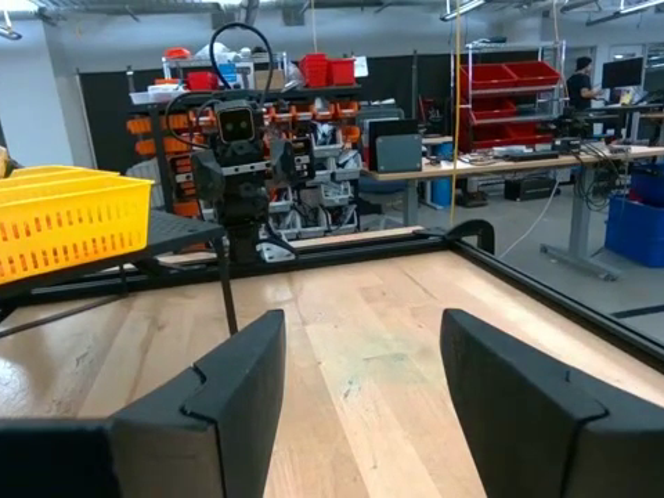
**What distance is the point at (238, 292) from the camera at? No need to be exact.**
68cm or so.

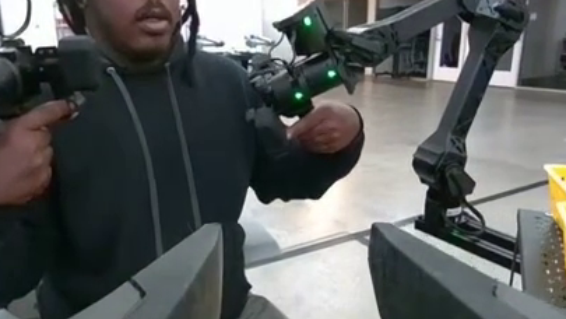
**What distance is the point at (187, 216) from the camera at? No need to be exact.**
74cm or so.

